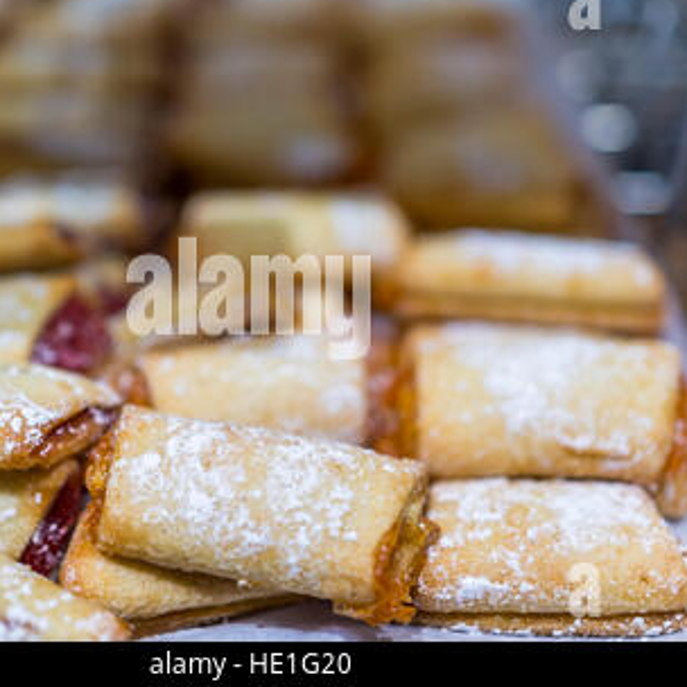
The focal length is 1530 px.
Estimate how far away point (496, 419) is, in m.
0.316
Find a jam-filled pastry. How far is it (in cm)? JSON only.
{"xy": [261, 511], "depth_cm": 27.9}
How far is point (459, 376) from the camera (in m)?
0.325
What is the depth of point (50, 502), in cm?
30.2
